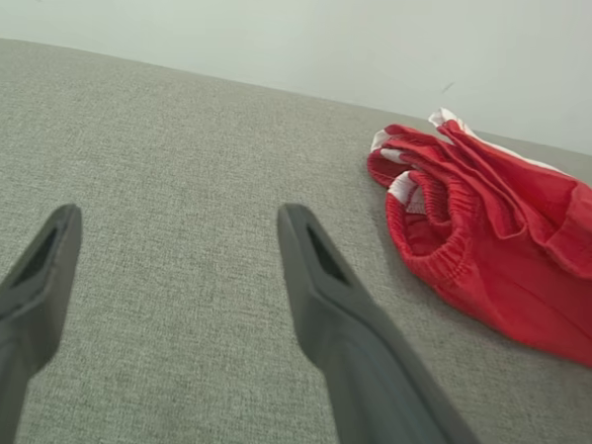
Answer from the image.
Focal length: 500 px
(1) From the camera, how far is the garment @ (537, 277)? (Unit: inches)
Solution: 9.9
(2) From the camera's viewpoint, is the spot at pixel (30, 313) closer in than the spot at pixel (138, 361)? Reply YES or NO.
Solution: YES
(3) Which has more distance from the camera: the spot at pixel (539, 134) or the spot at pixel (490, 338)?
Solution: spot at pixel (539, 134)
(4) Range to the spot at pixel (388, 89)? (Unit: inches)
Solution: 25.7
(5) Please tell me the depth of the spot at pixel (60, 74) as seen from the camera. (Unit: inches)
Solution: 14.1
